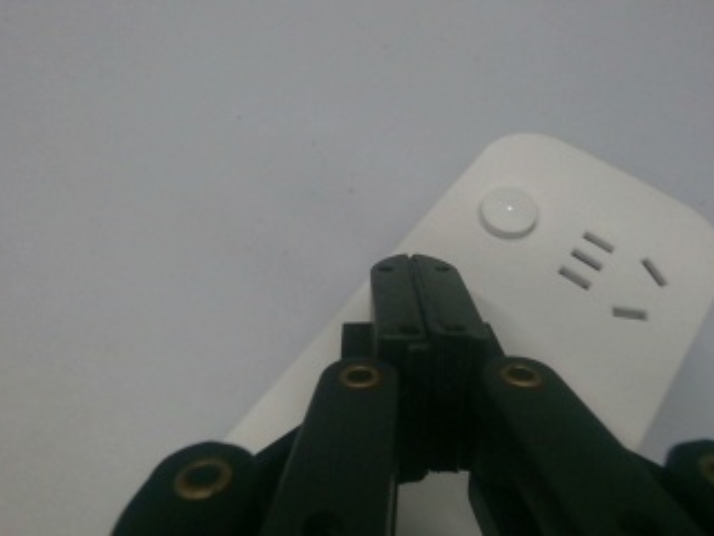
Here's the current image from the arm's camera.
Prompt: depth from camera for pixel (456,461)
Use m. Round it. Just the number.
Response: 0.08

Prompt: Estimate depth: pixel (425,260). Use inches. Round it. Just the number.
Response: 4

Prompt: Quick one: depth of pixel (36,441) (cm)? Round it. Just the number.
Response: 13

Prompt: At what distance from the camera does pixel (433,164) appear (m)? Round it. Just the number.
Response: 0.17

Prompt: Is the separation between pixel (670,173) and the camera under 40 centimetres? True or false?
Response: True.

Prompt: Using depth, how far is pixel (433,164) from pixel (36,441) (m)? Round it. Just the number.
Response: 0.15

